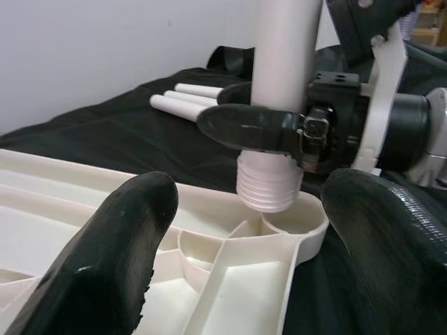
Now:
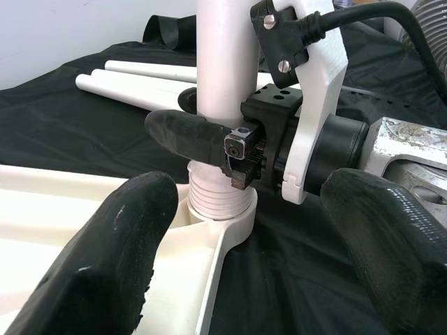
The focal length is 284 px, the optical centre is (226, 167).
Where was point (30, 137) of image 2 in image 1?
[114, 146]
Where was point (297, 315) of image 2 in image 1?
[368, 332]
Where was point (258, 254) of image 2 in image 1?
[326, 269]
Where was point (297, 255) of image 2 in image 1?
hidden
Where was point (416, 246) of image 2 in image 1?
on the gripper
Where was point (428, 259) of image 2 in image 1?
on the gripper
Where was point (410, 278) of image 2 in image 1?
on the gripper
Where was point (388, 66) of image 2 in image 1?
out of view
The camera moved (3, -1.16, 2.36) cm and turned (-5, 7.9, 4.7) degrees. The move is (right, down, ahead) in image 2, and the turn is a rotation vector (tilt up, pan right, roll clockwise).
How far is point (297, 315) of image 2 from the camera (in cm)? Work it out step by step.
Same point in image 1: (368, 332)
Lens distortion: small
With the camera's turn undone = (368, 332) rotated by (5, -7.9, -4.7) degrees = (328, 283)
Parallax in y = 283 − 315 = -32 px
Pixels from centre = 283 − 167 = 116 px
Depth = (focal length × move down − pixels from centre × move ahead) / parallax = (284 × (-1.16) − 116 × 2.36) / (-32) = (-329.44 − 273.76) / (-32) = -603.2 / (-32) = 18.9 cm
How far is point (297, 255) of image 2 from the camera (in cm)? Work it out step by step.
Same point in image 1: hidden, so can't triangulate
Depth by eye ≈ 22.3 cm
